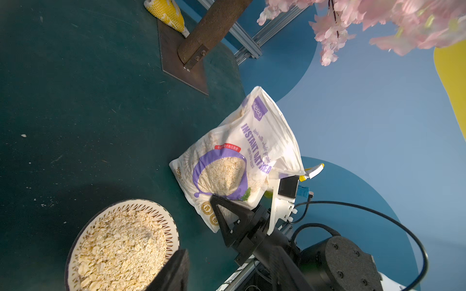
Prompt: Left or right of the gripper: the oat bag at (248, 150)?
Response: right

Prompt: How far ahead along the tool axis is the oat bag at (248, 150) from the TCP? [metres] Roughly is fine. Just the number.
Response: 0.15

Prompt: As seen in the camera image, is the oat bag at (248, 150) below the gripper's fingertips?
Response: no

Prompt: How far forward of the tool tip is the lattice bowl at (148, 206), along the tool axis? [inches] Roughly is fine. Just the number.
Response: 4

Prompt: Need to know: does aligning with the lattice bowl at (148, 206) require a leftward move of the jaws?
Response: yes

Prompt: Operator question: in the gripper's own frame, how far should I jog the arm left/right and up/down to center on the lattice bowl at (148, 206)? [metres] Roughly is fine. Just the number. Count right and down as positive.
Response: (-0.11, 0.06)

